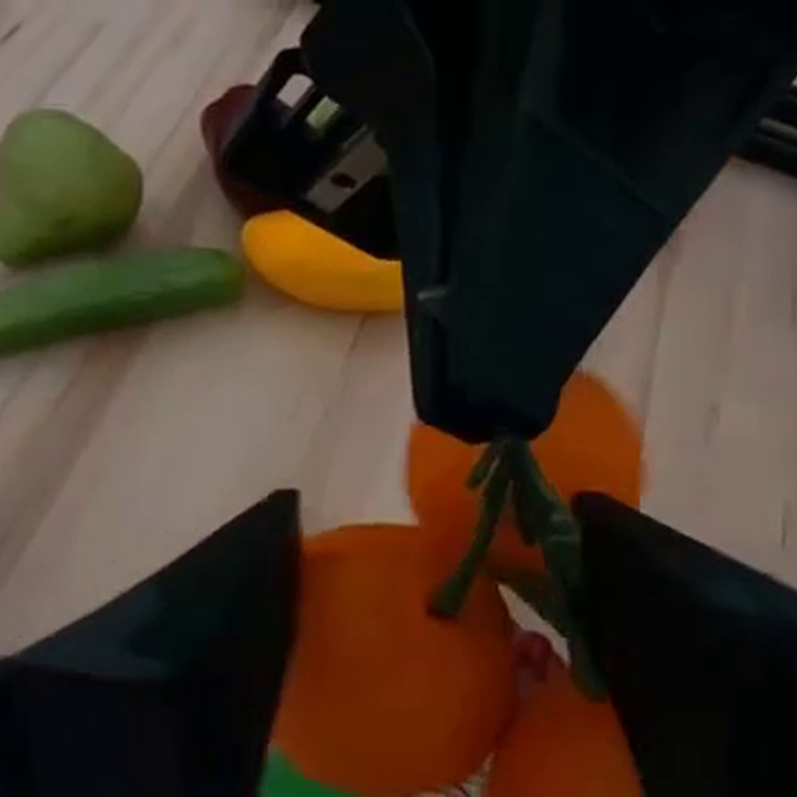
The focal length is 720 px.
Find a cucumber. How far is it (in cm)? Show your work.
Pixel: (116, 291)
Edges: (80, 264), (95, 331)
Apparent size = √((95 − 80)² + (331 − 264)²) = 69 px
Actual size ≈ 3.7 cm
Depth = focal length × actual size / apparent size = 720 × 3.7 / 69 = 38.6 cm
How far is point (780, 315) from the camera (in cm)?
49.0
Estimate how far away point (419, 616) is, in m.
0.101
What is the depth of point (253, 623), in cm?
7.8
